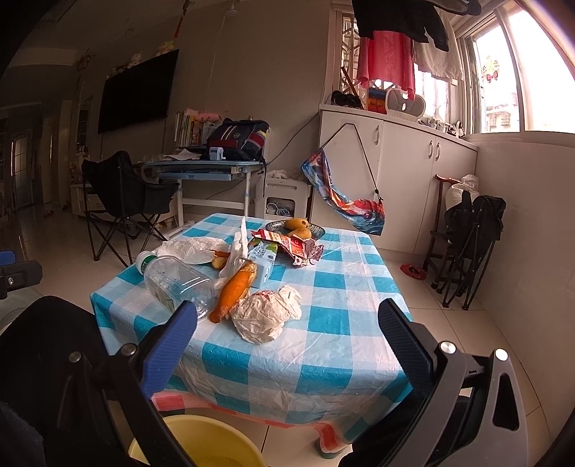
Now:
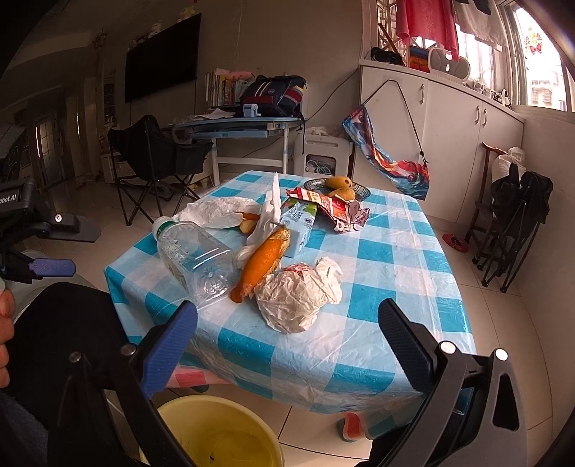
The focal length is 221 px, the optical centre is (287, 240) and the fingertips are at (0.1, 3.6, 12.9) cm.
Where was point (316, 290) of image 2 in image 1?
[280, 308]
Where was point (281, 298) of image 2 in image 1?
[253, 315]
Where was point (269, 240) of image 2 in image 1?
[239, 272]
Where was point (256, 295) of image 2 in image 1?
[232, 315]
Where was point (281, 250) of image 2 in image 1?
[250, 281]
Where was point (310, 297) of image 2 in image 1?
[276, 314]
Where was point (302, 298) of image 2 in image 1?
[269, 314]
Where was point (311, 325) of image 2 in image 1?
[278, 336]
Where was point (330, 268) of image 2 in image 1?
[291, 293]
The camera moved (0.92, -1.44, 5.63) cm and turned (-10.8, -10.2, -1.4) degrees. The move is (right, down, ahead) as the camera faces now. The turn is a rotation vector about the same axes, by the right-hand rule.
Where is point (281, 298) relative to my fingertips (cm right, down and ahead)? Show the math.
Match in image 1: (253, 315)
Lens distortion: too large to triangulate
Depth by eye ≈ 19.6 cm
Right of the camera = (x - centre x) × depth / focal length = (281 - 287) × 19.6 / 221 = -0.5 cm
Down from the camera = (y - centre y) × depth / focal length = (298 - 240) × 19.6 / 221 = 5.1 cm
From the fingertips = (right, down, depth) - fingertips = (-0.5, 5.1, 19.6) - (0.1, 3.6, 12.9) = (-0.6, 1.5, 6.7) cm
Between the fingers? no
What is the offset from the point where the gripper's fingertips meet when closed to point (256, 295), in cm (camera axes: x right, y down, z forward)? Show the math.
Match in image 1: (232, 315)
Lens distortion: too large to triangulate
Depth by eye ≈ 21.3 cm
Right of the camera = (x - centre x) × depth / focal length = (256 - 287) × 21.3 / 221 = -3.0 cm
Down from the camera = (y - centre y) × depth / focal length = (295 - 240) × 21.3 / 221 = 5.3 cm
From the fingertips = (right, down, depth) - fingertips = (-3.0, 5.3, 21.3) - (0.1, 3.6, 12.9) = (-3.1, 1.7, 8.4) cm
Between the fingers? no
